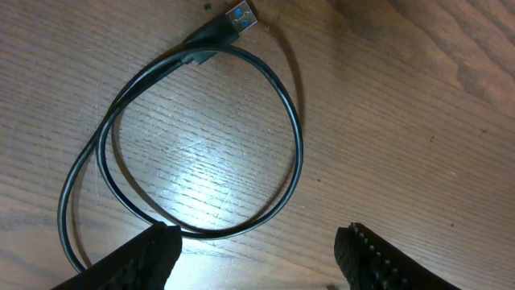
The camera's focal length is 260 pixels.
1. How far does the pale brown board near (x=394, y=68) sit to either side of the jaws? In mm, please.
Just about 84 millimeters to the right.
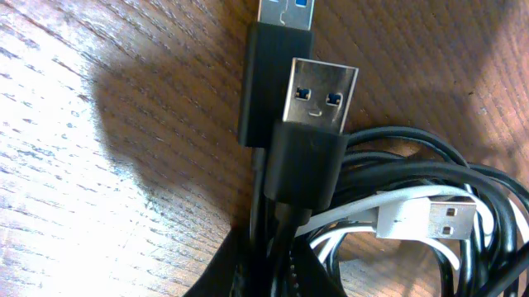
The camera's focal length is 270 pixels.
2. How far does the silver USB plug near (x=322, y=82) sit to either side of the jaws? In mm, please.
Just about 12 millimeters to the right.
